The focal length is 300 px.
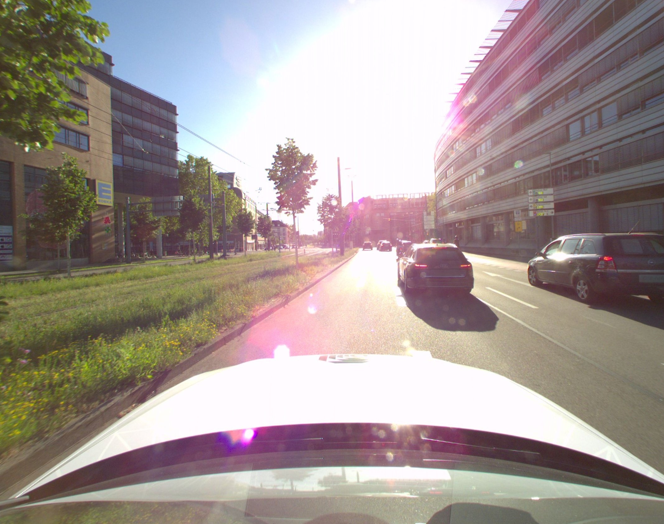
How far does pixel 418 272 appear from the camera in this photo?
7804 millimetres

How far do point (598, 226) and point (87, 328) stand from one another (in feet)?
99.0

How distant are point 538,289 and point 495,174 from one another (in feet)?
104

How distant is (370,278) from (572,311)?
7.20 m

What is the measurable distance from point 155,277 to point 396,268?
13.9 m

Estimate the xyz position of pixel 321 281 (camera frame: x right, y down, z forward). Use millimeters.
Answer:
(-383, 728, 11810)

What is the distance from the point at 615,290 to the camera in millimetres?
6234

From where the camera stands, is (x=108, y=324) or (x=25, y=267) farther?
(x=25, y=267)

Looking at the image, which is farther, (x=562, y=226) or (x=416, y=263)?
(x=562, y=226)

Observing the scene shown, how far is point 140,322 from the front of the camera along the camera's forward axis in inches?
240

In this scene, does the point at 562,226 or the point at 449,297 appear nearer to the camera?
the point at 449,297

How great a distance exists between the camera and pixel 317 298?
27.8ft

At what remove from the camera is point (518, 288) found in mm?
9168

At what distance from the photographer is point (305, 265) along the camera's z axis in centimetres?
1758

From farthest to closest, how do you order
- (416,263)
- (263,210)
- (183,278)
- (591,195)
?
(263,210) → (591,195) → (183,278) → (416,263)

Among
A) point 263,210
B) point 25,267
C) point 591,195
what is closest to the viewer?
point 591,195

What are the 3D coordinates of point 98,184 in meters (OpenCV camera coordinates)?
(-29.08, -9.60, 37.85)

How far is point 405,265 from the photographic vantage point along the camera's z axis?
804cm

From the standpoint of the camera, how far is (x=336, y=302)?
7.80m

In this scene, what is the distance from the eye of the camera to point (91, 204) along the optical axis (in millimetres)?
16607

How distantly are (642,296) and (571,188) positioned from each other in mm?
22742

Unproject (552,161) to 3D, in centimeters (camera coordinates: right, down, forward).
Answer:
(1934, -871, 2537)

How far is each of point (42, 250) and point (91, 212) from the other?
24.2m
